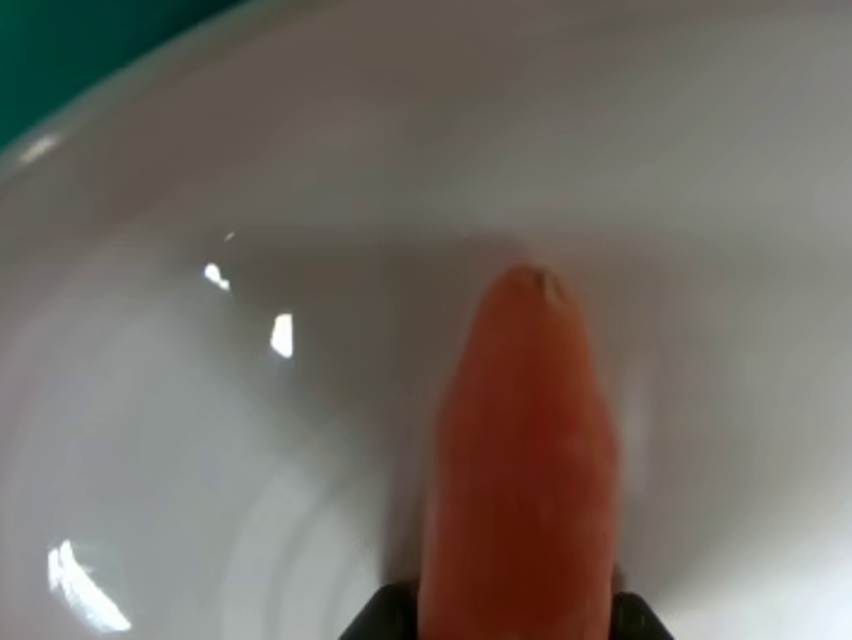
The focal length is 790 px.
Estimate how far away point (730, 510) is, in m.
0.091
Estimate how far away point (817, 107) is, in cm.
6.7
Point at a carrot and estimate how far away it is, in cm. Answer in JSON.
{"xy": [520, 508], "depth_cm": 7.7}
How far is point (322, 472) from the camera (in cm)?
8.4
